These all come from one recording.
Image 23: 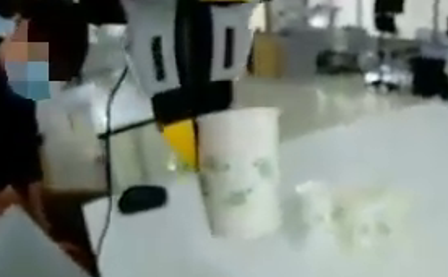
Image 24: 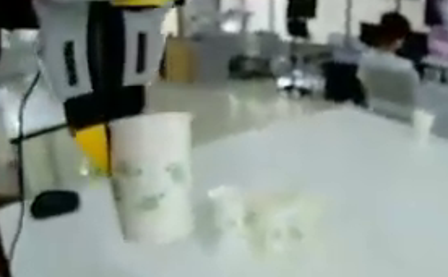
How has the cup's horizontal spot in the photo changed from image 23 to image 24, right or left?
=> left
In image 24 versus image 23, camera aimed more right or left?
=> right
